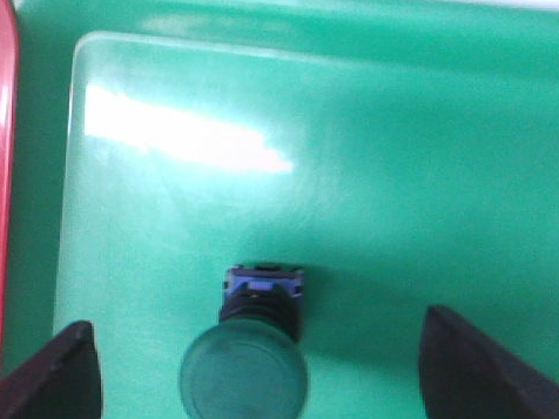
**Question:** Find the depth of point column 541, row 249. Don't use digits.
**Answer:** twenty-three centimetres

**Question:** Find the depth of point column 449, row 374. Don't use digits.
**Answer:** ten centimetres

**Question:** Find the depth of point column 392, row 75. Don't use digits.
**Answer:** twenty-three centimetres

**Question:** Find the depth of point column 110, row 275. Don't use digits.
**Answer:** twenty-five centimetres

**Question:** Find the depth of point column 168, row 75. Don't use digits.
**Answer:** twenty-three centimetres

